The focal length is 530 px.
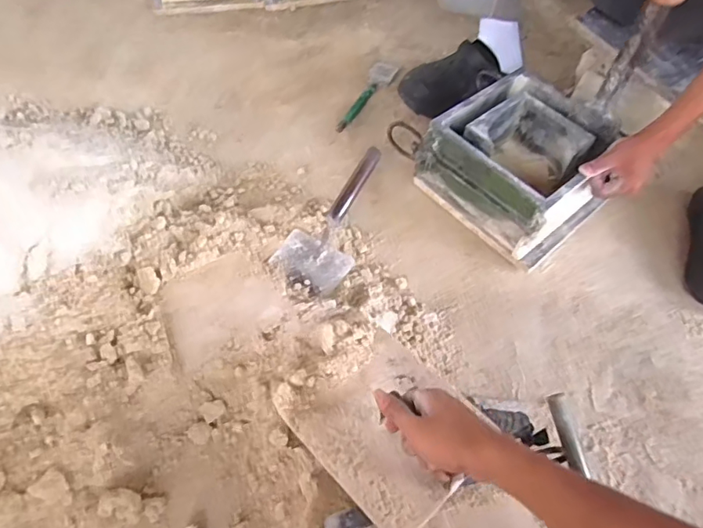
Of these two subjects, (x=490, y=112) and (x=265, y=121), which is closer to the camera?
(x=490, y=112)

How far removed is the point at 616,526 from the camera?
383mm

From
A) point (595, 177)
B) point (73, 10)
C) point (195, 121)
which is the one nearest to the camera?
point (595, 177)

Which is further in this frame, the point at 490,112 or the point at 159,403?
the point at 490,112

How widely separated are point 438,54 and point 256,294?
689 millimetres

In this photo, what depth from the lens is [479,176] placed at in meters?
0.790

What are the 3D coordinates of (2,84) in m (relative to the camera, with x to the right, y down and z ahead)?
(-0.665, -0.341, 1.001)

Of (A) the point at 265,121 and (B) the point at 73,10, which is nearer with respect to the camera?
(A) the point at 265,121

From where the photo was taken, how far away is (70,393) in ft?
2.054

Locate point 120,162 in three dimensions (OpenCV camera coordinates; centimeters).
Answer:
(-35.5, -15.6, 80.8)

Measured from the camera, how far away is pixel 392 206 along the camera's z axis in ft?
2.920

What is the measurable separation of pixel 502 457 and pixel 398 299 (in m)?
0.351

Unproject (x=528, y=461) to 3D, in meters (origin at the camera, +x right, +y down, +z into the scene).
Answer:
(0.146, 0.164, 0.435)

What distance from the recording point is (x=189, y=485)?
2.089 ft

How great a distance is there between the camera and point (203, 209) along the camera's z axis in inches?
31.52

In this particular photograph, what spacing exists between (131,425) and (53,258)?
24.8 cm

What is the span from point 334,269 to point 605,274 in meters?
0.426

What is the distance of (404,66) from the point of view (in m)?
1.055

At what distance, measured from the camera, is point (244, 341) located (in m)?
0.680

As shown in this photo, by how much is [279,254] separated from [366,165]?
0.185 metres

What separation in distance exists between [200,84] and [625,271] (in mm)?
852

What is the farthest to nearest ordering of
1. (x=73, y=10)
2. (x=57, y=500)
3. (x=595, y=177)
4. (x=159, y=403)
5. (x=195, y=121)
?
(x=73, y=10) → (x=195, y=121) → (x=595, y=177) → (x=159, y=403) → (x=57, y=500)

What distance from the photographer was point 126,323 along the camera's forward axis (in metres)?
0.683
